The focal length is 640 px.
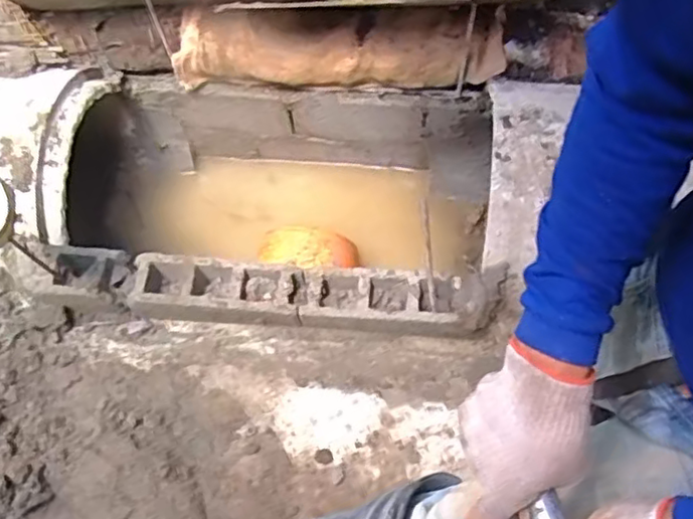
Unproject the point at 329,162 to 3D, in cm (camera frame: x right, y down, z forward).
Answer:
(-5.7, -32.5, 215.1)

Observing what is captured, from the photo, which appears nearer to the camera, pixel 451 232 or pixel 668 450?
pixel 668 450

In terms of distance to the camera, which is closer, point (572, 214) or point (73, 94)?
point (572, 214)

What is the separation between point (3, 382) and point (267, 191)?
1052 millimetres

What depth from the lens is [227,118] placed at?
1.995 m

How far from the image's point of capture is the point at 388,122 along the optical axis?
191.7cm

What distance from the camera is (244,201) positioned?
2.194m

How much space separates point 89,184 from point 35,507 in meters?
1.201

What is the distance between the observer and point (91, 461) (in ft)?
4.261

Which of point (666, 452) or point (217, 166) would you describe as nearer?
point (666, 452)

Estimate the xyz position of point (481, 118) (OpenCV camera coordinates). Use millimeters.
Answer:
(391, -409, 1857)

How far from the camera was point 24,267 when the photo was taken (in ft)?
4.790

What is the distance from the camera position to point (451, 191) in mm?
2023

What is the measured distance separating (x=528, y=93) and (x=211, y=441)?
1.097 metres

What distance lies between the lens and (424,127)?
1.895 meters

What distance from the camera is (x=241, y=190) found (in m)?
2.191

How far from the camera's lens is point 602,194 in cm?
44.2

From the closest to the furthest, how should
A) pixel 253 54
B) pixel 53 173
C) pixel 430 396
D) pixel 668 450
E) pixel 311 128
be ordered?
pixel 668 450 < pixel 430 396 < pixel 53 173 < pixel 253 54 < pixel 311 128

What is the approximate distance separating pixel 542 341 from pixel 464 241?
158.8 centimetres

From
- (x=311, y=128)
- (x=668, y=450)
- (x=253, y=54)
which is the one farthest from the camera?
(x=311, y=128)

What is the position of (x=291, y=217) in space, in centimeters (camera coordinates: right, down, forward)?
(-19.4, -14.6, 225.4)

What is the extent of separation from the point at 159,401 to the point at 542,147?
1.036m

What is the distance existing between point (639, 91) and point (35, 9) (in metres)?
1.761
